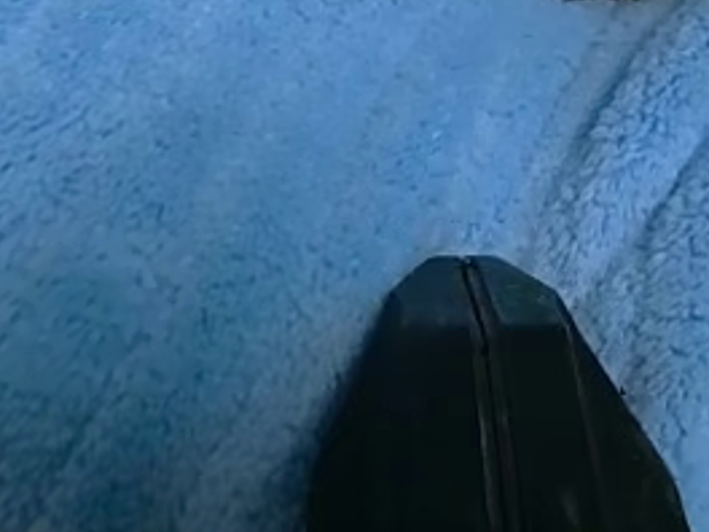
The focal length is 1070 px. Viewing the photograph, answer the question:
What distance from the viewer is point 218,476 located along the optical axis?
0.105 meters

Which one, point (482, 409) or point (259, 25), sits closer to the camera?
point (482, 409)

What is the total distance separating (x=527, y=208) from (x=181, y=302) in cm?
4.5

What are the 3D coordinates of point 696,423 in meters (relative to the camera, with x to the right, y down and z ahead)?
(0.039, 0.018, 0.122)

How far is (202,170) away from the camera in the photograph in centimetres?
11.9

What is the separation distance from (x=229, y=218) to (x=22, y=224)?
0.022 m

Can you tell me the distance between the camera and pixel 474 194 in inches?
5.08

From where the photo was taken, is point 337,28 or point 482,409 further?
point 337,28

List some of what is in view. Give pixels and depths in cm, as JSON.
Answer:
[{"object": "towel", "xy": [92, 71], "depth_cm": 11.8}]

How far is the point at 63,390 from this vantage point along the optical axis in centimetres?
10.5

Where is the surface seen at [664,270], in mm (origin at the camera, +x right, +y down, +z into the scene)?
(37, 0, 127)

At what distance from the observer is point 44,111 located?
114mm

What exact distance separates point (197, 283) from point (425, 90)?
0.134 ft

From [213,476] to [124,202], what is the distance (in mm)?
31

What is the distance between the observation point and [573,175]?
0.132 metres

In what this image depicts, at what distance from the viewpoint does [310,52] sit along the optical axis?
129mm

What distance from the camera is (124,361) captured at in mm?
108

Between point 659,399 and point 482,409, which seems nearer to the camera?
point 482,409
